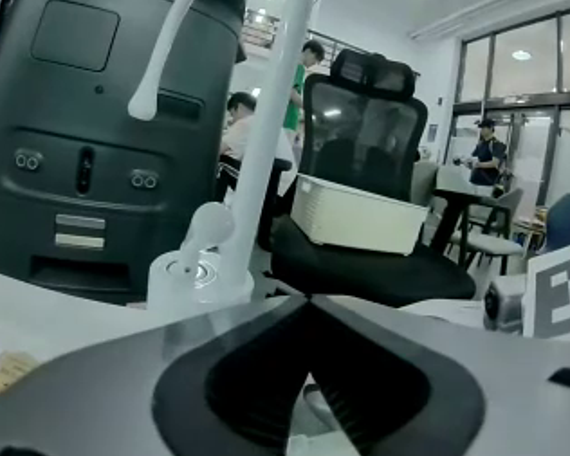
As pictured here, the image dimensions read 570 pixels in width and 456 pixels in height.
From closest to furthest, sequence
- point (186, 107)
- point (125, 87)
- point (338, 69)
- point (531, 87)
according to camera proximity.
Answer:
point (125, 87) < point (186, 107) < point (338, 69) < point (531, 87)

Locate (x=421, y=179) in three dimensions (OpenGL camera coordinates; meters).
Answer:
(0.741, 0.244, -1.354)

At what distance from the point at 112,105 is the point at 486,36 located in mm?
6893

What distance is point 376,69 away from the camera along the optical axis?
0.913m

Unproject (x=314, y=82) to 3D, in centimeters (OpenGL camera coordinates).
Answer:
(11.0, 55.1, -92.2)

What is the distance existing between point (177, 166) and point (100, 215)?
17.7 cm

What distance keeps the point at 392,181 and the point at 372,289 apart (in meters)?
0.561

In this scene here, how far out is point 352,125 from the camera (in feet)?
3.077

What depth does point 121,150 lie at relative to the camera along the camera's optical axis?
45.4 cm

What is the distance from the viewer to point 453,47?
4.498 meters

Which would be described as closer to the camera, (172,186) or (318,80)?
(172,186)

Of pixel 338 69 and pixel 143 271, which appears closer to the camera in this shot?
pixel 143 271

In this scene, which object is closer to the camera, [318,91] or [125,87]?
[125,87]

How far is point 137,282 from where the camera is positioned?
21.59 inches

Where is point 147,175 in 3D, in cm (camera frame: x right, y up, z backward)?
(-26.8, 9.2, -49.2)

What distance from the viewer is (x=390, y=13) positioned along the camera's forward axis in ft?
15.849

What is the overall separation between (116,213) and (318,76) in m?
0.837

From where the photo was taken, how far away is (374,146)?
3.090ft

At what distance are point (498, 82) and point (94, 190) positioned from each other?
6.379 m

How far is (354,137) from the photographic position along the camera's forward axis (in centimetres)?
94.0

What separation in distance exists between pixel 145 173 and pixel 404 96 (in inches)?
37.36

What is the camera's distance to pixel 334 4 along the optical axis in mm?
4627

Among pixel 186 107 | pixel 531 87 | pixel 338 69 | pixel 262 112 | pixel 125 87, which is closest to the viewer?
pixel 262 112
